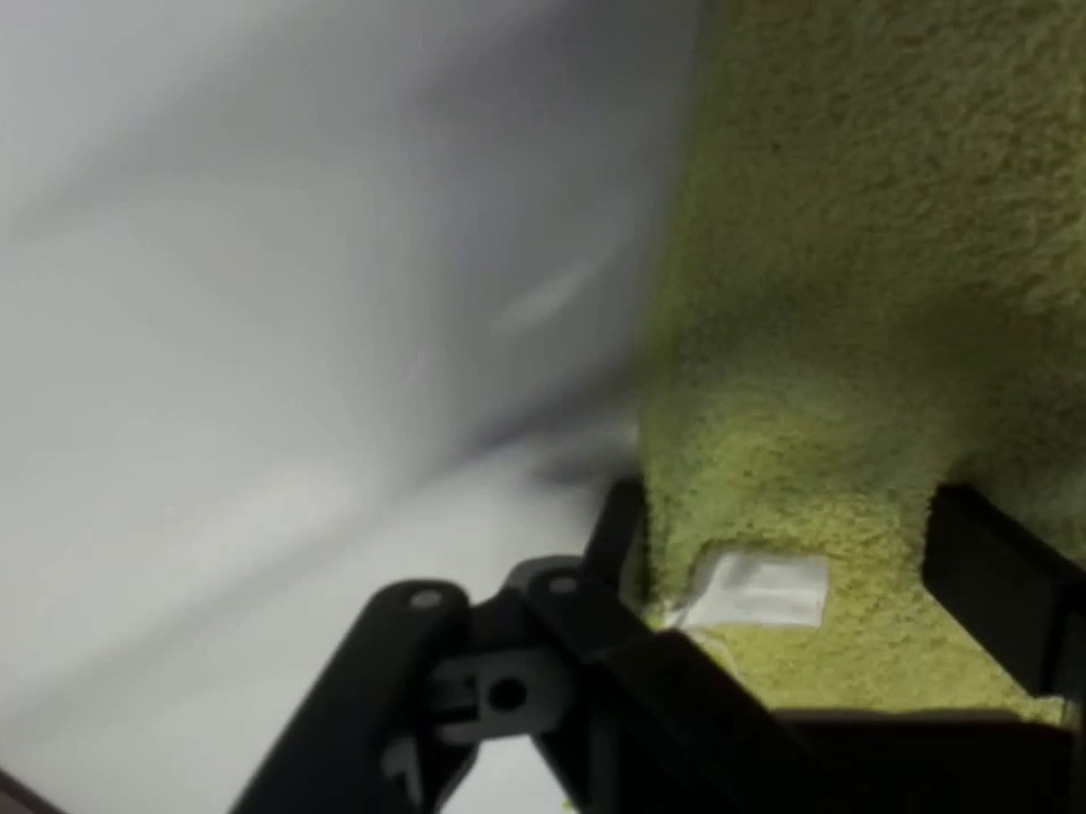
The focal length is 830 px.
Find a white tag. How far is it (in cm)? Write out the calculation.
Pixel: (764, 589)
Endpoints: (685, 590), (829, 583)
Size in pixels = √((829 − 685)² + (590 − 583)²) = 144 px
Actual size ≈ 2.7 cm
Depth = focal length × actual size / size in pixels = 830 × 2.7 / 144 = 15.6 cm
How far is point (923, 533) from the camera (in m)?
0.153
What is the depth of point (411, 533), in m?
0.164
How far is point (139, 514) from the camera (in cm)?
16.1
